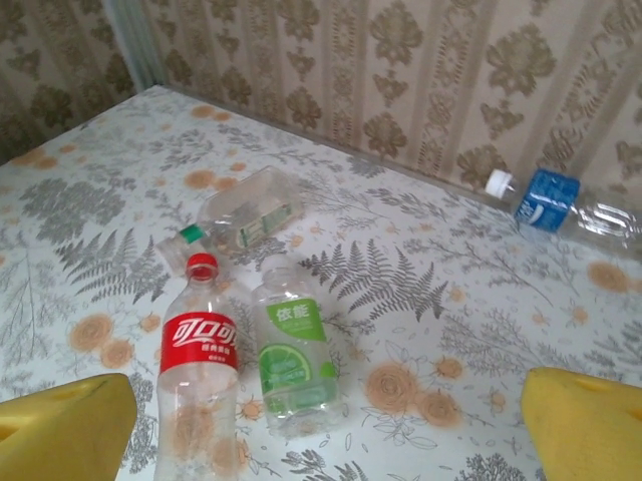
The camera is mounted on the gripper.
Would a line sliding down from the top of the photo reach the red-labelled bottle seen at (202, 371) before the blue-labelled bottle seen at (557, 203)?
No
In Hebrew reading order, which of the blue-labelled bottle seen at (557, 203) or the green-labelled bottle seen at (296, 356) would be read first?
The blue-labelled bottle
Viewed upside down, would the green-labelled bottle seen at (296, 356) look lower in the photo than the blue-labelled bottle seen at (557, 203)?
No
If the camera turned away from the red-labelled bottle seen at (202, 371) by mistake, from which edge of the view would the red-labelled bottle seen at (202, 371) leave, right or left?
Left
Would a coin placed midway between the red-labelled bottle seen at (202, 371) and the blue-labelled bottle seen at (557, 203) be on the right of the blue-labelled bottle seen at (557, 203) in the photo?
No
